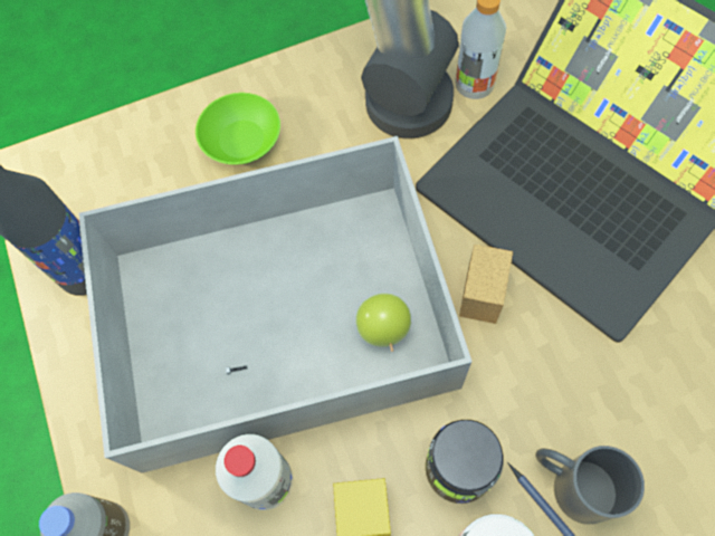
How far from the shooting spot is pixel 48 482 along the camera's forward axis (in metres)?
1.47

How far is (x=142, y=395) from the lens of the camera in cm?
88.8

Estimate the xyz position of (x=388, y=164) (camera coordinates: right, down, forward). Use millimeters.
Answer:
(40, -135, 930)

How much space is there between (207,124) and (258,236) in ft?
0.63

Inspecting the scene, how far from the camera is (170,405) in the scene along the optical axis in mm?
881

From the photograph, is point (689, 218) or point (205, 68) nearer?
point (689, 218)

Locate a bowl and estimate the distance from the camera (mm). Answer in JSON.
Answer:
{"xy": [237, 128], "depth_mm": 1040}

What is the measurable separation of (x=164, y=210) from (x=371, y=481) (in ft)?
1.37

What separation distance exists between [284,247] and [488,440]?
38.3 cm

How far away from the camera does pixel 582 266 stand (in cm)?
92.1

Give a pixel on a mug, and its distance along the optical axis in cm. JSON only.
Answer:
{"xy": [597, 482], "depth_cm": 82.1}

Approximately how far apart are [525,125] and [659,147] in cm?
18.1

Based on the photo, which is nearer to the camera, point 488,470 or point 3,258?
point 488,470

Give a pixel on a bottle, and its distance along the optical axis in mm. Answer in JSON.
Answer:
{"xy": [480, 50], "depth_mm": 952}

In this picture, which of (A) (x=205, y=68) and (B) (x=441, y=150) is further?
(A) (x=205, y=68)

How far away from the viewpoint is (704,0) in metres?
1.90

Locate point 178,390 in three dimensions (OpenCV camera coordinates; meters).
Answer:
(-0.224, 0.153, 0.888)

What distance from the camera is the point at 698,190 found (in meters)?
0.94

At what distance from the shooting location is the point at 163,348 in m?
0.91

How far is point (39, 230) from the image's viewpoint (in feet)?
2.59
